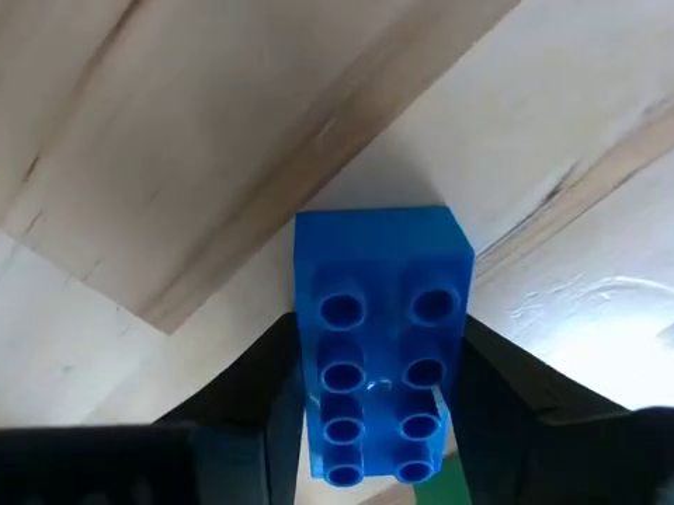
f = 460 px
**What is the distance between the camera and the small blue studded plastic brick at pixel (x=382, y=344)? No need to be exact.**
about 8cm

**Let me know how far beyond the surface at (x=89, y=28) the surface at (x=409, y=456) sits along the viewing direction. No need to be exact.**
about 3cm

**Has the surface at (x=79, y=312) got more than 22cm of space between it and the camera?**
no

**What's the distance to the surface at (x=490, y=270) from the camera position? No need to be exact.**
about 9cm

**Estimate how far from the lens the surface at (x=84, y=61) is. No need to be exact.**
about 7cm

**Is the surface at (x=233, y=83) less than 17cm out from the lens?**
yes

